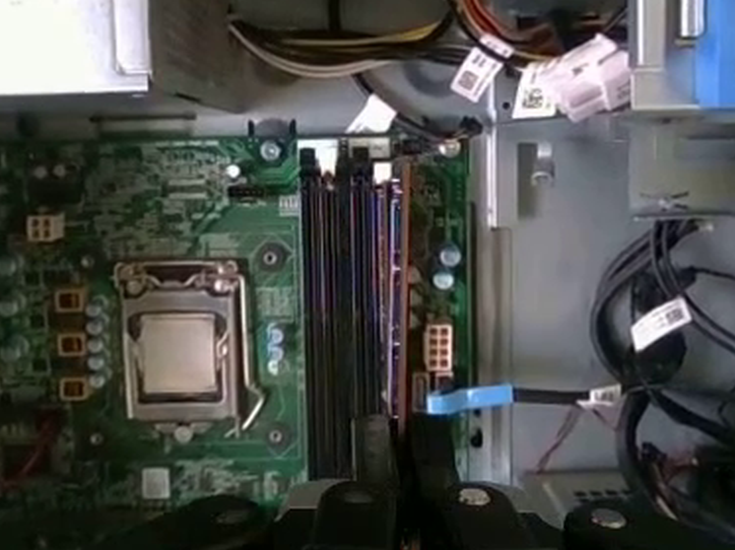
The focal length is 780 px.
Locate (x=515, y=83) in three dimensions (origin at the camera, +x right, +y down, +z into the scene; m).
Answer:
(0.061, -0.079, 0.318)

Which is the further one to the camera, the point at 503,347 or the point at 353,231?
the point at 503,347

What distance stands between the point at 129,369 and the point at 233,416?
0.05 metres

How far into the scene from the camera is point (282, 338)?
1.059 feet

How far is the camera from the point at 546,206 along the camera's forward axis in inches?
13.21

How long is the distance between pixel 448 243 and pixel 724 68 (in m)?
0.17

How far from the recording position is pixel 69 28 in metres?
0.16

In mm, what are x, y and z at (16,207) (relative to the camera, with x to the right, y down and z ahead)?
(-144, -27, 312)

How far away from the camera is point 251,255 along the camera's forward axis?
31.8cm

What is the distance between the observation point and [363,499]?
122mm

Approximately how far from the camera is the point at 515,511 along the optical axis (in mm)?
119

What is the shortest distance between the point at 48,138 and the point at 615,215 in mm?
241

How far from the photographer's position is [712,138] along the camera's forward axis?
274 mm

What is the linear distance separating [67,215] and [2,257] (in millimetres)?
31

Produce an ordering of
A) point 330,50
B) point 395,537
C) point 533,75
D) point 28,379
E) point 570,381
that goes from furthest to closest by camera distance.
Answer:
point 570,381 → point 28,379 → point 330,50 → point 533,75 → point 395,537

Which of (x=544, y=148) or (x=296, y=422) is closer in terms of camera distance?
(x=544, y=148)

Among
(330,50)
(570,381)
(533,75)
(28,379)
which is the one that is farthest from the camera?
(570,381)

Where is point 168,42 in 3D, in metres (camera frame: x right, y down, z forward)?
(-0.049, -0.057, 0.185)

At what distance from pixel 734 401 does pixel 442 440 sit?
0.24 meters

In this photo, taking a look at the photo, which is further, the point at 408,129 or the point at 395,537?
the point at 408,129

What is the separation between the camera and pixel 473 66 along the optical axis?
0.930 feet

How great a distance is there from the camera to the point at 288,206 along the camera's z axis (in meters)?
0.32

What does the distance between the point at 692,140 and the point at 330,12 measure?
147 mm
